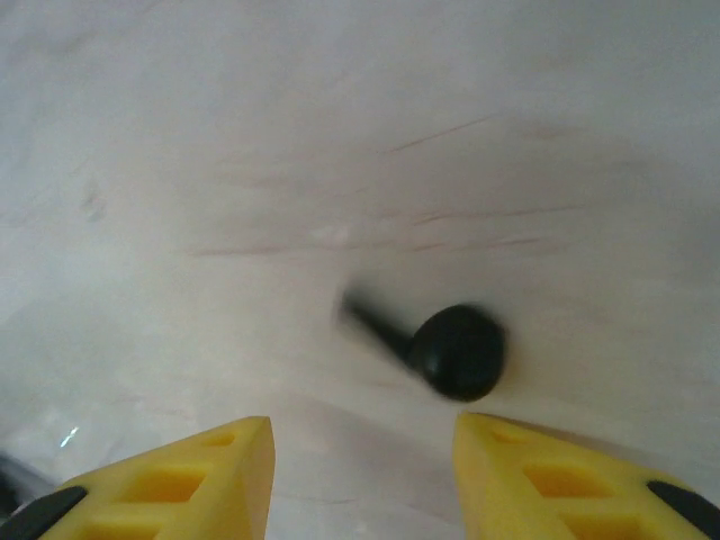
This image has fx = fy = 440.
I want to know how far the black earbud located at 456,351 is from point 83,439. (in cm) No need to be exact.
Looks like 18 centimetres.
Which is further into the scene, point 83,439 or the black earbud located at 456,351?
Point 83,439, by depth.
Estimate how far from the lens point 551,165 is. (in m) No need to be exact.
Looks like 0.06 metres.
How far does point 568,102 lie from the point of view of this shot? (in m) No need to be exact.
Maybe 0.06 metres.
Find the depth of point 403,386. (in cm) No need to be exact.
Looks like 9 centimetres.
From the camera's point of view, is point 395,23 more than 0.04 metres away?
yes
